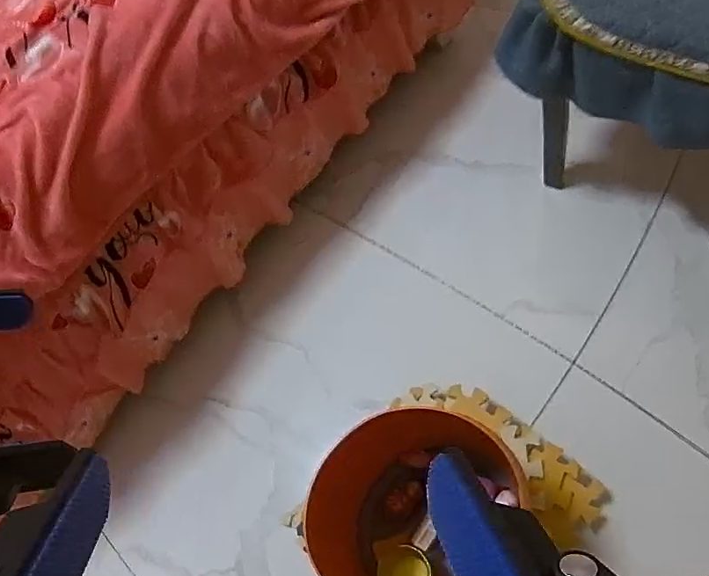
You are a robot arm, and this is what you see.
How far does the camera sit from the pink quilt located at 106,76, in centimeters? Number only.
66.0
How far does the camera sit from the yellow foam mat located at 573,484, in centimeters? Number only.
69.3
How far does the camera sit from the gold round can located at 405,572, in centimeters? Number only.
63.5
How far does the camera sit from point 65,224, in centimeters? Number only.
65.7
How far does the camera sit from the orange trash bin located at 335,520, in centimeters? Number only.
58.3
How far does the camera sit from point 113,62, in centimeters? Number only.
66.4
